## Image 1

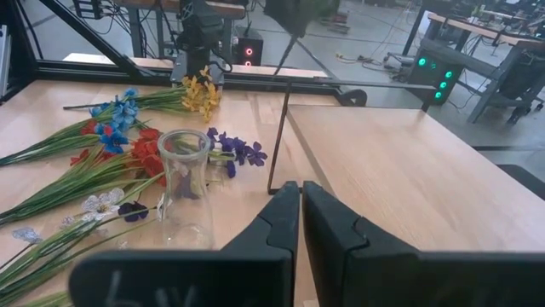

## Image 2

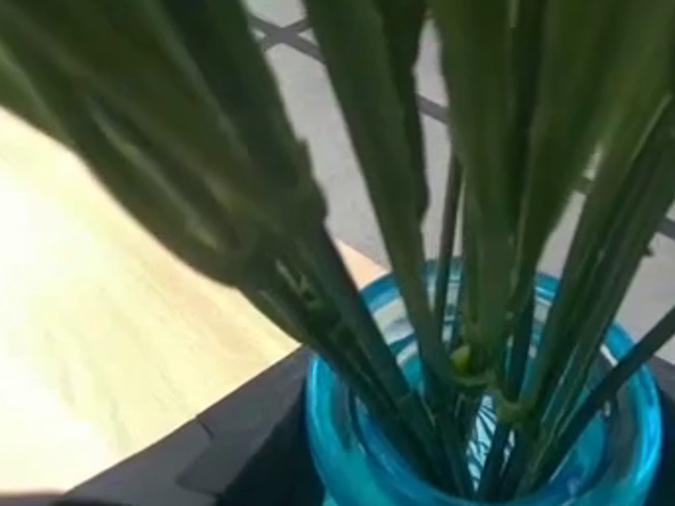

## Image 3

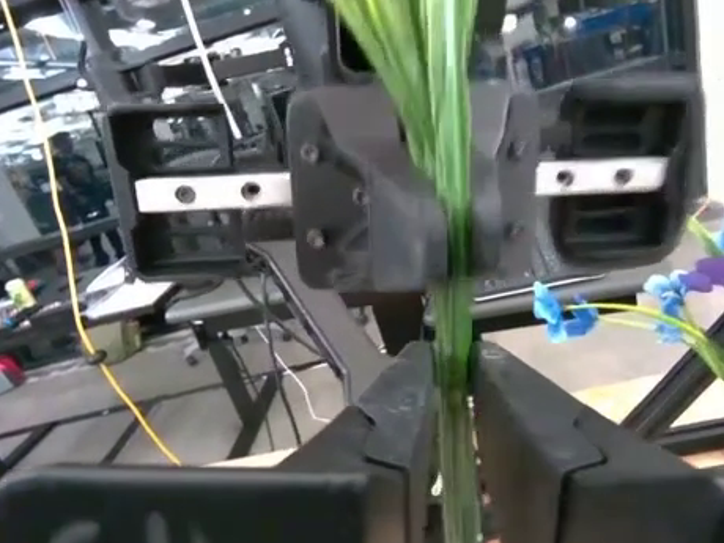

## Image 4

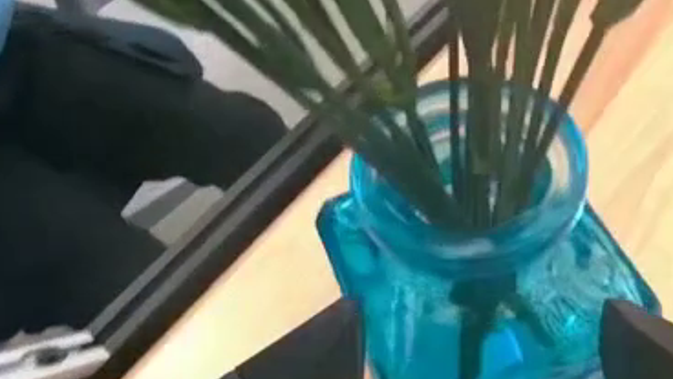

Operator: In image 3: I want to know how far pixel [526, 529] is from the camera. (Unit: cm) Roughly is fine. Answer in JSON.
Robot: {"result_cm": 7}
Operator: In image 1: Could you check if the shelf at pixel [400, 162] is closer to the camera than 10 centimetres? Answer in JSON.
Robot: {"result": false}
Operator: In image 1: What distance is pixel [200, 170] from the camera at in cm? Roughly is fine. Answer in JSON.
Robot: {"result_cm": 26}
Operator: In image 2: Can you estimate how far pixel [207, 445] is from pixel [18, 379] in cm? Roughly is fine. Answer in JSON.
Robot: {"result_cm": 19}
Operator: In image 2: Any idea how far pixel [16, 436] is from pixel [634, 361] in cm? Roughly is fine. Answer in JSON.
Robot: {"result_cm": 20}
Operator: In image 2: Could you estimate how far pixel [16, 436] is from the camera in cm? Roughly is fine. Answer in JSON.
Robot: {"result_cm": 21}
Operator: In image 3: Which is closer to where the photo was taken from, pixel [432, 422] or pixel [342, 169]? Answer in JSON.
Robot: {"result": "pixel [432, 422]"}
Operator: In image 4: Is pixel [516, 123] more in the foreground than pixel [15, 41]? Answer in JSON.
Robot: {"result": true}
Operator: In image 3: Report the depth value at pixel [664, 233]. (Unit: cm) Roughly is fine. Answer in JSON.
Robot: {"result_cm": 17}
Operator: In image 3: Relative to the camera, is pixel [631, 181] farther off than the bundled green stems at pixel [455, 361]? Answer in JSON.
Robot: {"result": true}
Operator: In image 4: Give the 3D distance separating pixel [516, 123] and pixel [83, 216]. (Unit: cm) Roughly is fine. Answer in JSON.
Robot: {"result_cm": 62}
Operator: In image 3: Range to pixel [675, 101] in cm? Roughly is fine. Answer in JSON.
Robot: {"result_cm": 16}
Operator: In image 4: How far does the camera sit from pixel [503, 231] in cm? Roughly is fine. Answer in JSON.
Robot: {"result_cm": 11}
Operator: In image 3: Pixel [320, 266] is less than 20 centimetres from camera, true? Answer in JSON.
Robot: {"result": true}
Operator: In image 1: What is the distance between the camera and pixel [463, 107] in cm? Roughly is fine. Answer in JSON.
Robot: {"result_cm": 311}
